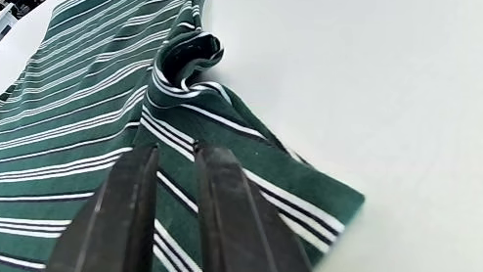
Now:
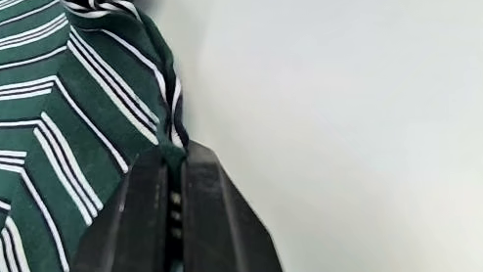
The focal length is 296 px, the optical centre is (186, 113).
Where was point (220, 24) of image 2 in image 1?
[340, 78]
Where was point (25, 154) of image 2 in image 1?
hidden
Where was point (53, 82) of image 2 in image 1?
hidden
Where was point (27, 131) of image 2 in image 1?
hidden
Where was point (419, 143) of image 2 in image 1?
out of view
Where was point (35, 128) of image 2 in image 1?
hidden
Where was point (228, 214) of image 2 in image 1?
on the gripper
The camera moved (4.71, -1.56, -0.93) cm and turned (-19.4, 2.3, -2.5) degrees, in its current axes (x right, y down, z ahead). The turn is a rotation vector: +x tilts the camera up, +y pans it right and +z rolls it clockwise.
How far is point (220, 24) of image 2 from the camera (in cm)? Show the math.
Same point in image 1: (340, 78)
Lens distortion: small
With the camera's turn undone = (340, 78) rotated by (19.4, -2.3, 2.5) degrees = (343, -23)
Disparity in x = 343 - 220 = 123 px
Pixels from centre = 343 - 186 = 157 px
Depth = (focal length * move right - pixels from centre * move ahead) / disparity = (296 * 4.71 - 157 * (-0.93)) / 123 = (1394.16 - (-146.01)) / 123 = 1540.17 / 123 = 12.5 cm
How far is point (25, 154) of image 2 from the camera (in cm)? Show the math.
Same point in image 1: hidden, so can't triangulate
Depth by eye ≈ 15.2 cm
